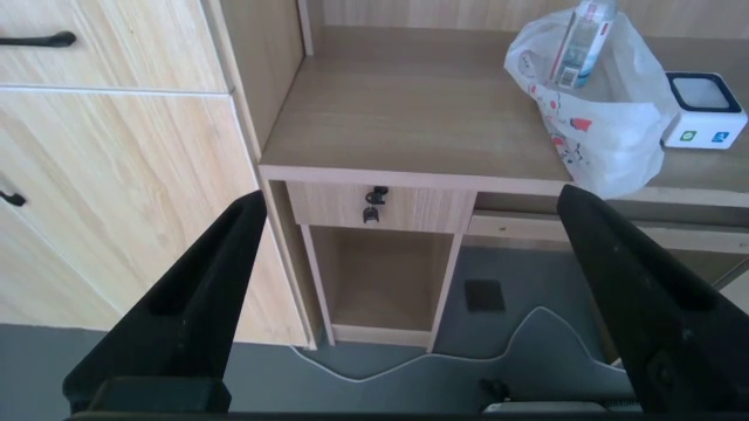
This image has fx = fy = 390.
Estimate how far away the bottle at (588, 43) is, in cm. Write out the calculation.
Physical span ≈ 5.1 cm
Endpoints: (565, 35), (601, 48)
Span in the image = √((601 − 565)² + (48 − 35)²) = 38 px
Distance from the camera = focal length × physical span / span in the image = 390 × 5.1 / 38 = 52.3 cm
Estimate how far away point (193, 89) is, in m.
0.43
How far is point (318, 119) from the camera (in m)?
0.58
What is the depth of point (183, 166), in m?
0.52
